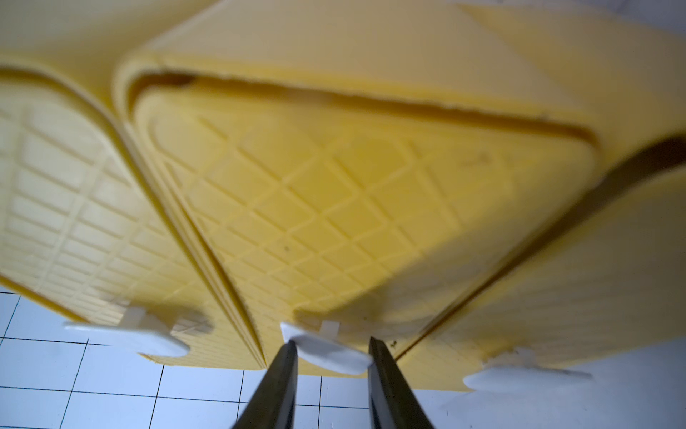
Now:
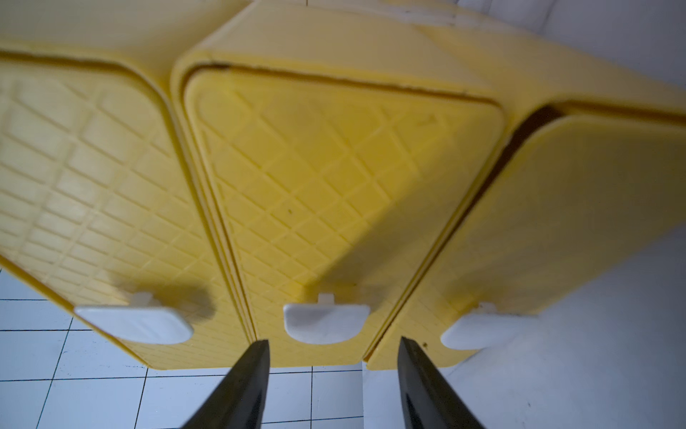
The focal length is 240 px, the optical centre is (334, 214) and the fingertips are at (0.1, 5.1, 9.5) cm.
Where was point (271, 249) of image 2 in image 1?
[268, 279]
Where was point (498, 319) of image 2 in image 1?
[540, 374]
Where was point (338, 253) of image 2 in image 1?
[345, 290]
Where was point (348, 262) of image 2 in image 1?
[357, 301]
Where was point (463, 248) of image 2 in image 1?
[505, 297]
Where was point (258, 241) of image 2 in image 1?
[253, 271]
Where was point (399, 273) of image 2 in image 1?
[417, 314]
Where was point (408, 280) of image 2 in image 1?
[428, 321]
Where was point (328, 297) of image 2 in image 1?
[333, 325]
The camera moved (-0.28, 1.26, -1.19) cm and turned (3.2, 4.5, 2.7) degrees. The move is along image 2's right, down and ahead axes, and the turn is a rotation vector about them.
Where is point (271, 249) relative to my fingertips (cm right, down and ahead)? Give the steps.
Same point in image 1: (268, 279)
Lens distortion: small
Corrected for the turn = (268, 279) rotated by (-3.2, -4.5, -2.7) degrees = (250, 299)
Disparity in y = 299 − 249 = 50 px
Pixels from centre = 299 − 214 = 85 px
Depth = (focal length × move down − pixels from centre × move ahead) / disparity = (240 × 1.26 − 85 × (-1.19)) / 50 = (302.4 − (-101.15)) / 50 = 403.55 / 50 = 8.1 cm
Right of the camera = (x − centre x) × depth / focal length = (271 − 334) × 8.1 / 240 = -2.1 cm
Down from the camera = (y − centre y) × depth / focal length = (249 − 214) × 8.1 / 240 = 1.2 cm
Offset = (right, down, depth) − fingertips = (-2.1, 1.2, 8.1) − (0.1, 5.1, 9.5) = (-2.2, -3.9, -1.4) cm
Between the fingers? no
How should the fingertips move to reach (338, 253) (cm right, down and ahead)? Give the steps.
Same point in image 1: (345, 290)
Lens distortion: small
Corrected for the turn = (345, 290) rotated by (-3.2, -4.5, -2.7) degrees = (330, 305)
Disparity in y = 305 − 253 = 52 px
Pixels from centre = 305 − 214 = 91 px
Depth = (focal length × move down − pixels from centre × move ahead) / disparity = (240 × 1.26 − 91 × (-1.19)) / 52 = (302.4 − (-108.29)) / 52 = 410.69 / 52 = 7.9 cm
Right of the camera = (x − centre x) × depth / focal length = (338 − 334) × 7.9 / 240 = 0.1 cm
Down from the camera = (y − centre y) × depth / focal length = (253 − 214) × 7.9 / 240 = 1.3 cm
Offset = (right, down, depth) − fingertips = (0.1, 1.3, 7.9) − (0.1, 5.1, 9.5) = (0.0, -3.8, -1.6) cm
Between the fingers? no
